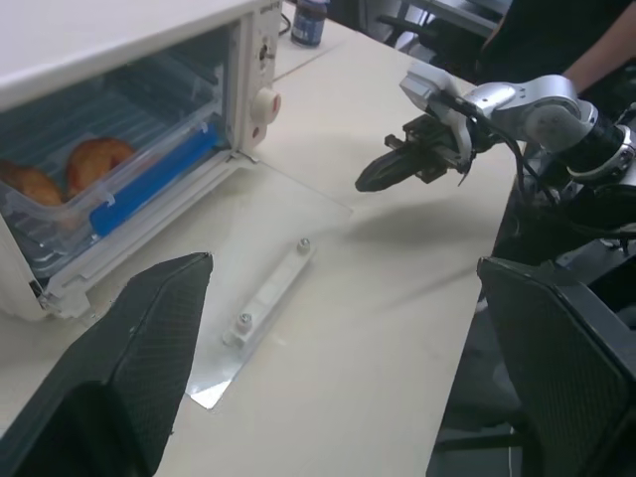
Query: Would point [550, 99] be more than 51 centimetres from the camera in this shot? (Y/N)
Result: N
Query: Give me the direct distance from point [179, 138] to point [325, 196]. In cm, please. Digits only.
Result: 16.7
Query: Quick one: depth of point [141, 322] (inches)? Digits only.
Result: 2.5
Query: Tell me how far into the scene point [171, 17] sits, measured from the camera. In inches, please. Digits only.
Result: 9.5
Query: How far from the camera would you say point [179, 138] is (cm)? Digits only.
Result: 33.3
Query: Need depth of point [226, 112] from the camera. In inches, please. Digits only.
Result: 14.5
